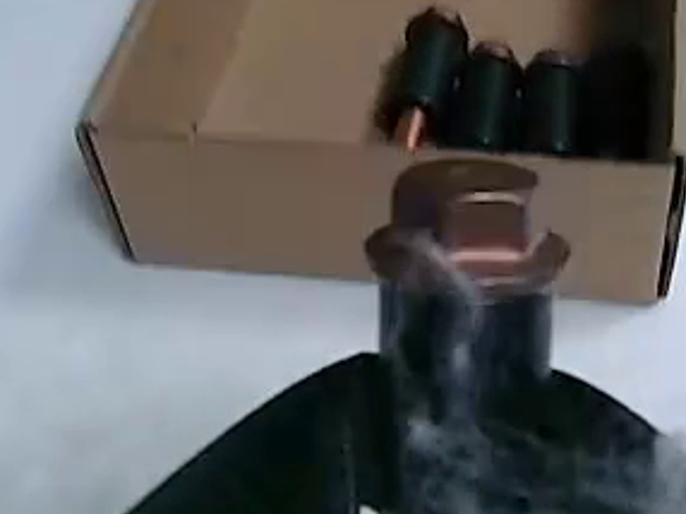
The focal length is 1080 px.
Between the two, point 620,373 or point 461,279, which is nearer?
point 461,279

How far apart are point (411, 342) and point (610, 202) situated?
0.151 m

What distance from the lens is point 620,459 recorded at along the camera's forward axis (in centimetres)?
11.1

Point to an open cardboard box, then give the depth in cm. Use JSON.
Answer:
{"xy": [166, 166], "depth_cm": 28.6}

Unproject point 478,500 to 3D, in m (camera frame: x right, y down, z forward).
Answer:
(0.016, 0.028, 0.125)

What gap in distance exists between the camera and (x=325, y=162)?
26.9 cm

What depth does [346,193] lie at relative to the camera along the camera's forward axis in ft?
0.901

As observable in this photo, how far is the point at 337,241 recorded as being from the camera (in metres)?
0.289

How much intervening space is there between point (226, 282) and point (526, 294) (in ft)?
0.645

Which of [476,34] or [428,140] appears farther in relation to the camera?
[476,34]

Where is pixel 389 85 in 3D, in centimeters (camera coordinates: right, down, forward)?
(1.5, -5.6, 35.1)

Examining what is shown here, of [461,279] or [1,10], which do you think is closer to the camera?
[461,279]

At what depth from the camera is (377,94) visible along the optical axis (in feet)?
1.146

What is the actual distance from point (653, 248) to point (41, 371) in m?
0.161

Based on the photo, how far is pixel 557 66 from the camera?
31.9 cm

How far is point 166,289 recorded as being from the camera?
0.308 metres

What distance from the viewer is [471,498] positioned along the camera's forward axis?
0.124m

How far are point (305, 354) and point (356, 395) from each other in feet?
0.532
